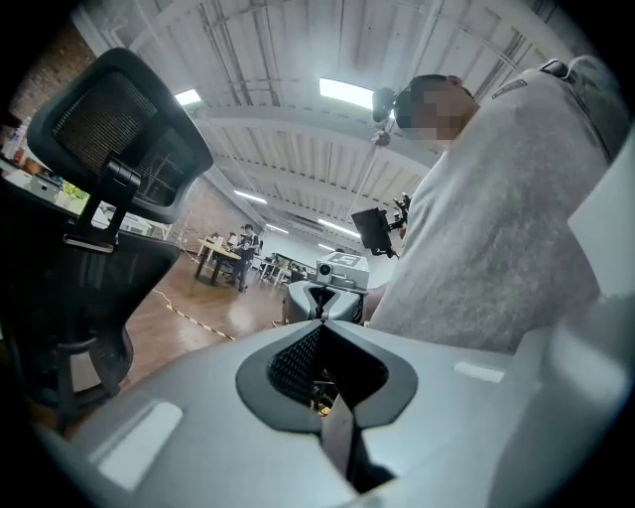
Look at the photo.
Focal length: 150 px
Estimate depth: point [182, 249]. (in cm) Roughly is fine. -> Roughly 357cm from the viewpoint.
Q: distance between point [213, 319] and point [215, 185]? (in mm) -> That's roughly 4401mm.
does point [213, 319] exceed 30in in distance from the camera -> Yes.
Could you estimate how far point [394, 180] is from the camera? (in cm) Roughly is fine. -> That's 234cm.
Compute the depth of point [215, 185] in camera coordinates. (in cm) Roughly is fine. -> Approximately 407cm.
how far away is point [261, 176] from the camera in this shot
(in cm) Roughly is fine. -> Estimated at 340cm.
